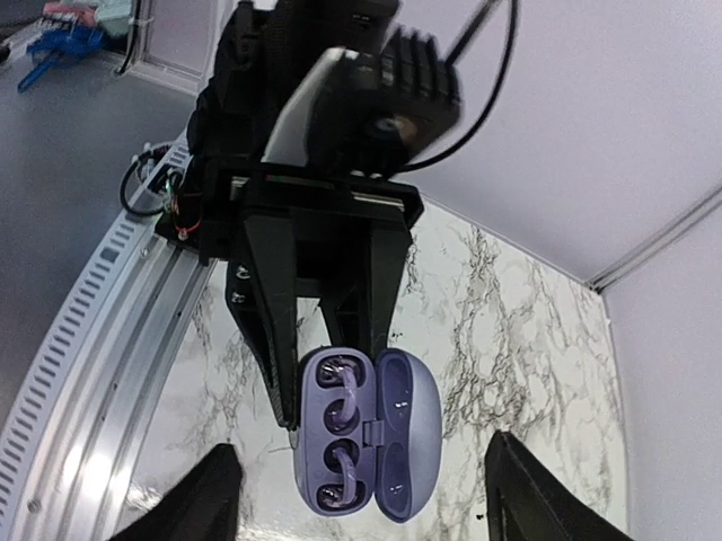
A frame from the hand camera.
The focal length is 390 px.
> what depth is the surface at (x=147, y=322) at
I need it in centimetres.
The camera is 33.6 cm from the surface at (x=147, y=322).
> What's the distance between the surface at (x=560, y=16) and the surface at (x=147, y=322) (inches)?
Just about 24.3 in.
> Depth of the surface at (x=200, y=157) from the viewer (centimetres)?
Somewhere near 35.4 cm.
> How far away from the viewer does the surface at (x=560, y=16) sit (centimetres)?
39.3 cm or so.
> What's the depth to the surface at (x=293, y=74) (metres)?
Roughly 0.185 m.
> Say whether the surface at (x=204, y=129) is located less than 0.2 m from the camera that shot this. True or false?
false
